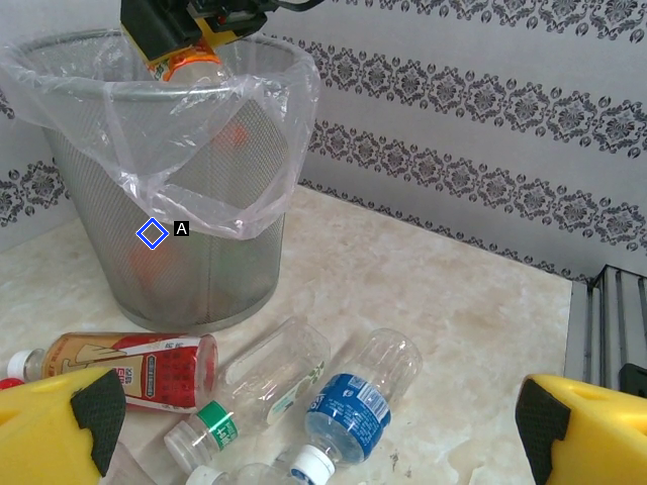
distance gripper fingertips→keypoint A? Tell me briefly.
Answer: Keypoint A lies roughly 30.6 cm from the fingertips.
